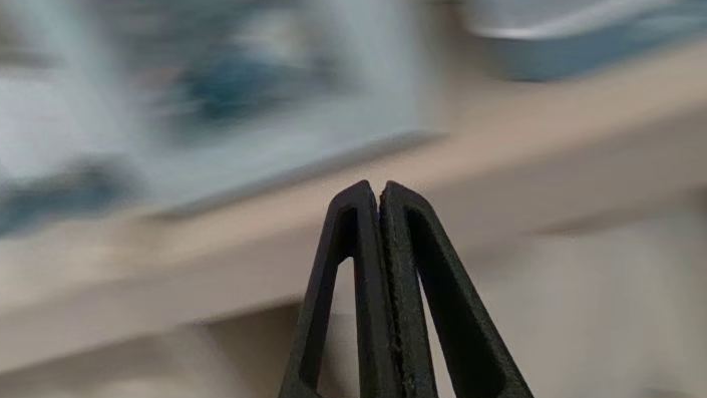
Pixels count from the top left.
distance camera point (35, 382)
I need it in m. 1.213 meters
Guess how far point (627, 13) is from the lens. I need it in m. 0.672 meters
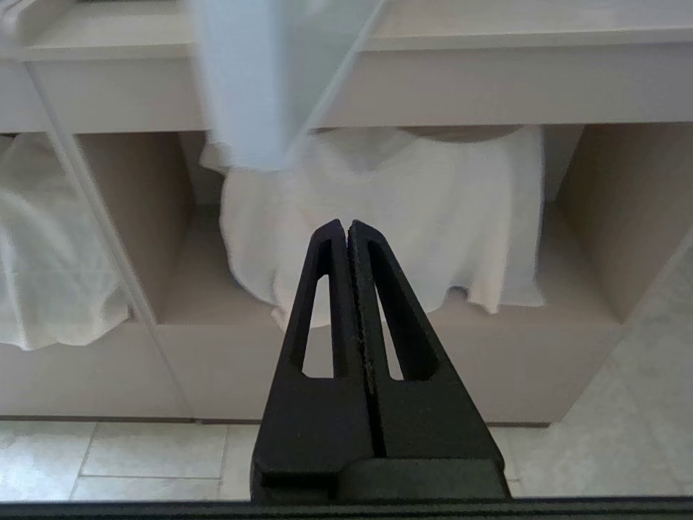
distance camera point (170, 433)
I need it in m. 1.093 meters
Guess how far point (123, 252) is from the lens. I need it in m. 0.694 meters
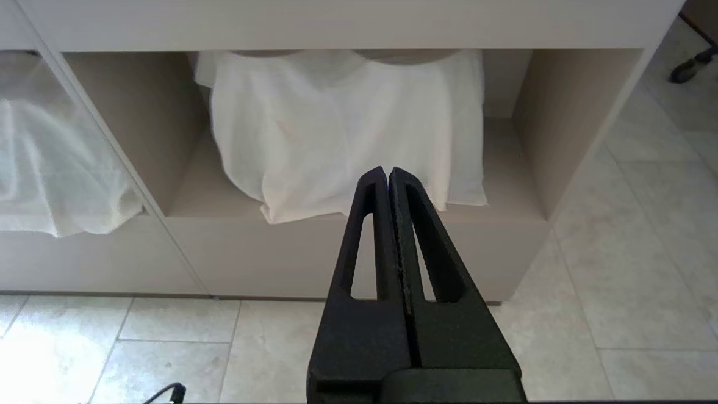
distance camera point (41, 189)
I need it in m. 0.835 meters
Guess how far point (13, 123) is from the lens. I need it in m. 0.783 meters
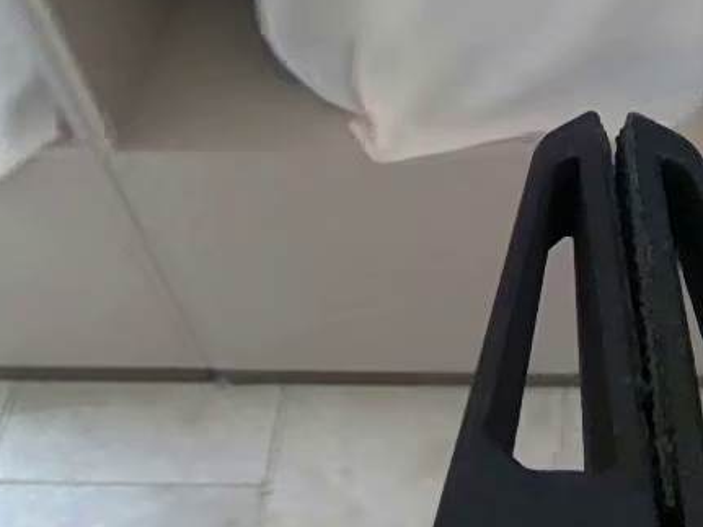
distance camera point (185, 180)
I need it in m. 1.000 meters
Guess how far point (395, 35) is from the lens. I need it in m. 0.896 meters
